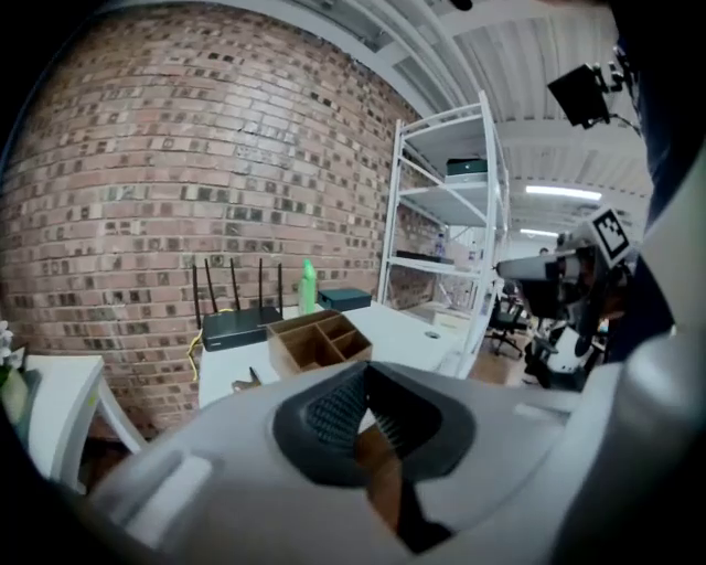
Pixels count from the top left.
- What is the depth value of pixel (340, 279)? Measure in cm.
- Close to 87.4cm.
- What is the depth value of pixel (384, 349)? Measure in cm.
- Close to 47.9cm.
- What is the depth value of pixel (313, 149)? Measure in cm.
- Close to 62.5cm.
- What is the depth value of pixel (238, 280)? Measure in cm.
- Close to 55.8cm.
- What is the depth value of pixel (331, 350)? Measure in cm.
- Close to 33.6cm.
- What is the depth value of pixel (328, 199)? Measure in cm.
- Close to 73.3cm.
